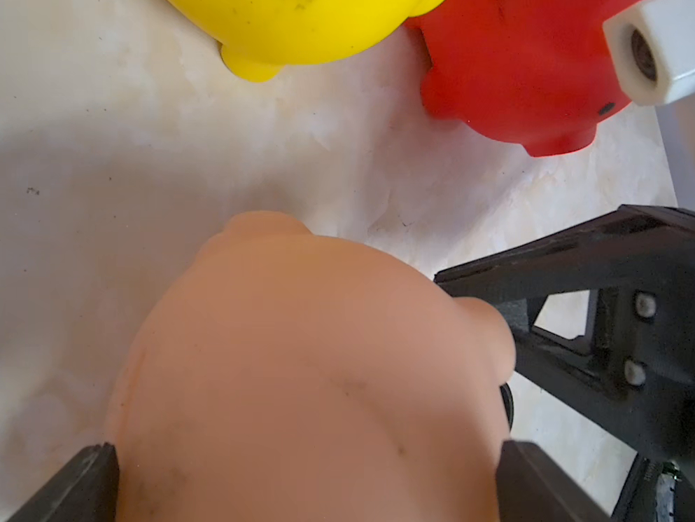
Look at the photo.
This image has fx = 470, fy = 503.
Q1. Please tell me the depth of pixel x=357, y=315 as seen from the camera.
A1. Roughly 9.9 centimetres.

Q2. Compute the depth of pixel x=490, y=382 in camera coordinates.
A2. Roughly 11.0 centimetres.

Q3. how far away is pixel x=357, y=315 from pixel x=490, y=382
A3. Roughly 3.4 centimetres.

Q4. distance camera pixel x=87, y=113
A4. Roughly 14.0 centimetres.

Q5. What's the range from the camera to pixel x=422, y=450?
A5. Roughly 9.3 centimetres.

